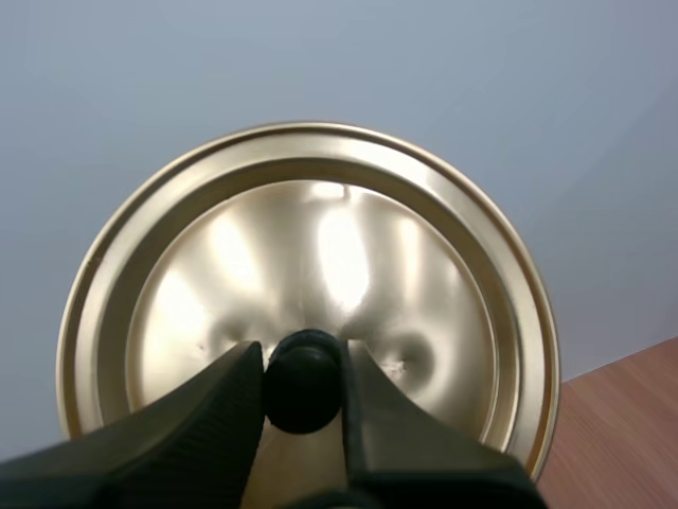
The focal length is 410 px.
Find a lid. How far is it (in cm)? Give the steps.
Location: (279, 230)
Endpoints: (80, 269), (550, 311)
Span in the image = sqrt((550 - 80)^2 + (311 - 269)^2) = 472 px
Actual span ≈ 17.5 cm
Distance = focal length * actual span / span in the image = 410 * 17.5 / 472 = 15.2 cm
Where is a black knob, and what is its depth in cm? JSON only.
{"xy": [302, 379], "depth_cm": 11.8}
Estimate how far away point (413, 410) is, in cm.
7.8
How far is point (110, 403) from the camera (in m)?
0.152
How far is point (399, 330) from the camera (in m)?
0.161
